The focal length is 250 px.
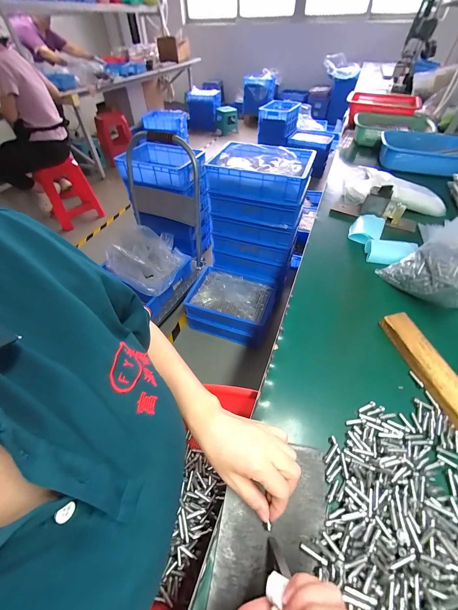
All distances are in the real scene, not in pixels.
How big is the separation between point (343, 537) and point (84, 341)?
1.052 ft

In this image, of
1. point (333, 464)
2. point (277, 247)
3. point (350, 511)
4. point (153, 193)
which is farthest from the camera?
point (153, 193)

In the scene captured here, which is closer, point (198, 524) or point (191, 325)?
point (198, 524)

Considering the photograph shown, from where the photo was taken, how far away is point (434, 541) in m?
0.254

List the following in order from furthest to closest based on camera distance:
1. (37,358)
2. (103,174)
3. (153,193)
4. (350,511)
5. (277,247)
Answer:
(103,174), (153,193), (277,247), (350,511), (37,358)

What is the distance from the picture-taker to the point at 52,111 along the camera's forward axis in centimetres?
152.0

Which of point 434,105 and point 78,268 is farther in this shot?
point 434,105

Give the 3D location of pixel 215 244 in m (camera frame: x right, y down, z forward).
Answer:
(-0.072, -0.309, 1.275)

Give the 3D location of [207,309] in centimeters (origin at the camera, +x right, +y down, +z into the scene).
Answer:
(-10.2, 1.9, 116.5)

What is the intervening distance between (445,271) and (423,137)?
0.776 meters

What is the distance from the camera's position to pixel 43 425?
158 millimetres

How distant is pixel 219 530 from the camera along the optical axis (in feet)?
0.873

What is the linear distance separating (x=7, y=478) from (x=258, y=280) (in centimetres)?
122.0

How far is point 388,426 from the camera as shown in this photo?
1.092 feet

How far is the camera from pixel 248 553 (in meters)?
0.257

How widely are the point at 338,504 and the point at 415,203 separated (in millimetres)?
738

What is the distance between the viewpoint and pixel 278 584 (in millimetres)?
203

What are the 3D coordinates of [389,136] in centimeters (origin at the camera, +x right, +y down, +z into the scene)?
(58.9, -62.2, 91.6)

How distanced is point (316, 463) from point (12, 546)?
0.292 m

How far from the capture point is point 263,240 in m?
1.151

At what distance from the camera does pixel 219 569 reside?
0.249 m

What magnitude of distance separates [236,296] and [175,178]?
2.179ft

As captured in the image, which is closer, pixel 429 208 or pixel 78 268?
pixel 78 268
